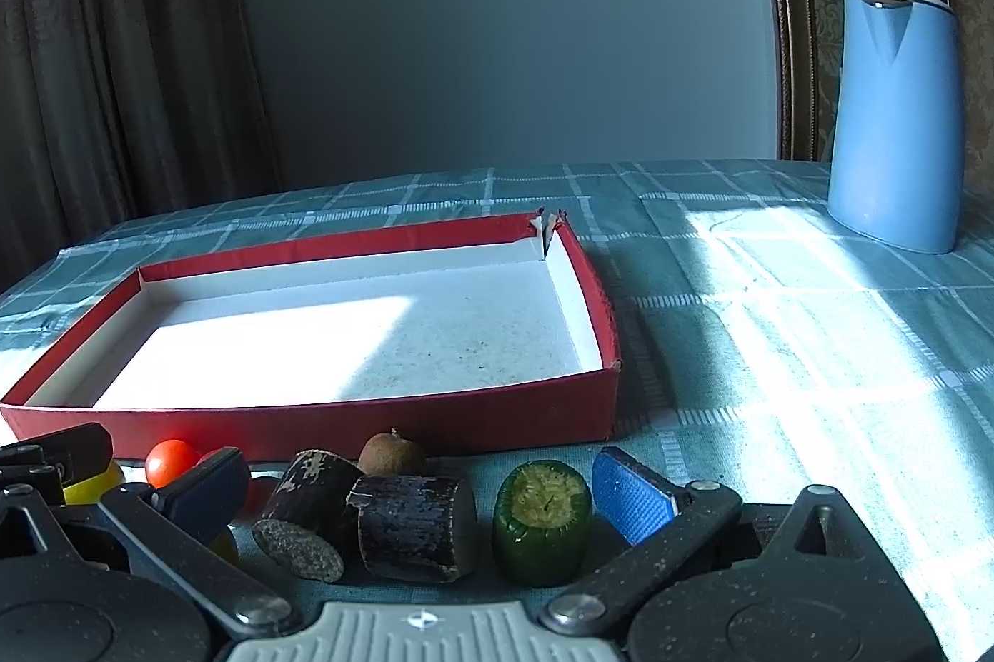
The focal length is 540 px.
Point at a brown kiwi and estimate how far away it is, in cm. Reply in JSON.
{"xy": [391, 456], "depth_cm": 18.7}
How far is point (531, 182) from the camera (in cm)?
56.3
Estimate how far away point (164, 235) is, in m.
0.575
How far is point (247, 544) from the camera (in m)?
0.180
